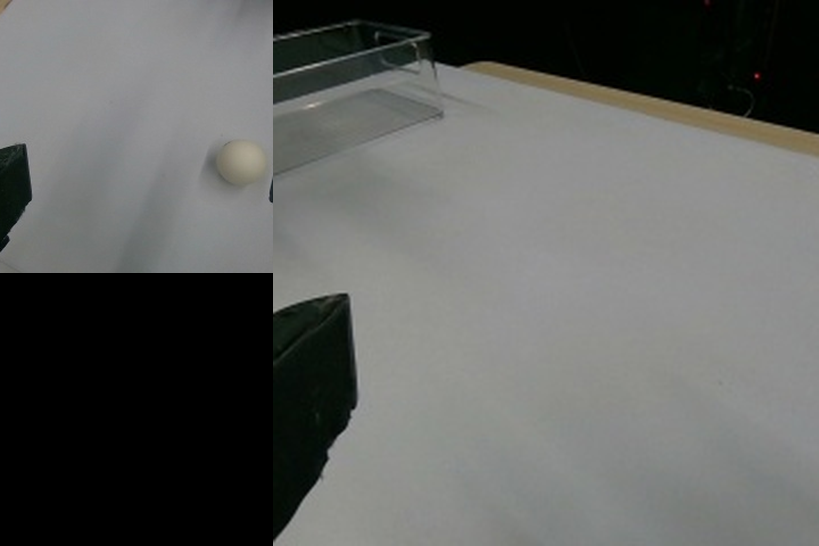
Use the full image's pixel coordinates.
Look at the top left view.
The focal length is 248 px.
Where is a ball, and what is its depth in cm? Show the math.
Pixel: (241, 163)
Opposite edges: (240, 140), (240, 186)
Size in the image = 186 − 140 = 46 px
Real size ≈ 3.9 cm
Depth = focal length × real size ÷ size in the image = 248 × 3.9 ÷ 46 = 21.0 cm
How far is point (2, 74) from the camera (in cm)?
34.4
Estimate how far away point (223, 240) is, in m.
0.21
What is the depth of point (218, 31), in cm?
32.1
